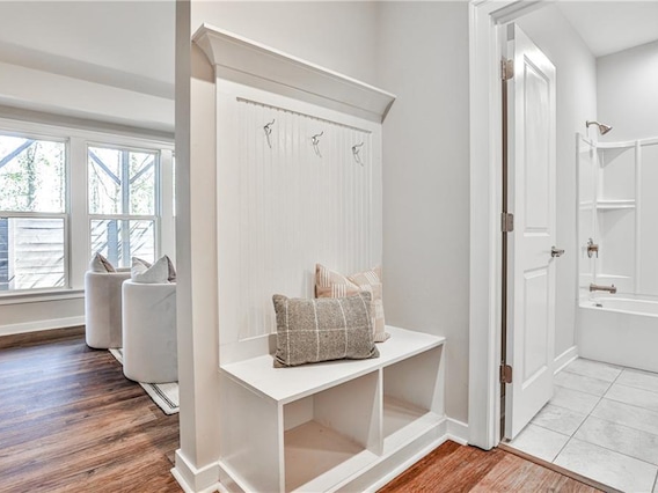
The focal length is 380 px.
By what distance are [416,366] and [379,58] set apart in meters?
1.79

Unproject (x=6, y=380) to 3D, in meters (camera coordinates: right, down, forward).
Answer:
(-2.32, 0.96, 2.66)

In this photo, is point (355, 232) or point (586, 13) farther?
point (586, 13)

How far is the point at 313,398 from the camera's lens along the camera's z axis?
77.2 inches

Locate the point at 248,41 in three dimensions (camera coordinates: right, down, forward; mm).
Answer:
(-315, -801, 1469)

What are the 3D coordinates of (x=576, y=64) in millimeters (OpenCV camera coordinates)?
(2053, -1517, 3204)

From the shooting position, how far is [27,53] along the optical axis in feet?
11.0

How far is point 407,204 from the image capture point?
6.97 feet

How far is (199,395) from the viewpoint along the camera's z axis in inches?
59.4

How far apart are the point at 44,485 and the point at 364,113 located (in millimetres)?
2298

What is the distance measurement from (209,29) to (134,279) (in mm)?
2026

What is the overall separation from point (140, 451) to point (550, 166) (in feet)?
8.75

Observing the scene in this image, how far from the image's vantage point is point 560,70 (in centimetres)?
289

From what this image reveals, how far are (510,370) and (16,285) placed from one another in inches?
188

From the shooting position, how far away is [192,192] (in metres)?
1.47

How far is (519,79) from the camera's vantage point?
188cm

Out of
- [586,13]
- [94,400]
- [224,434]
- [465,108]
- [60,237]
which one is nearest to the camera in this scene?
[224,434]

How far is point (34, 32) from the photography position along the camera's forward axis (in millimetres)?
3003

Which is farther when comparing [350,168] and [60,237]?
[60,237]

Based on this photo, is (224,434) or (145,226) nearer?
(224,434)

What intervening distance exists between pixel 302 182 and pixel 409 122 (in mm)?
723

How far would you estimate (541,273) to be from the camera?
6.92ft

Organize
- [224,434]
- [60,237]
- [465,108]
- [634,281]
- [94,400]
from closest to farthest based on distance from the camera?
[224,434], [465,108], [94,400], [634,281], [60,237]
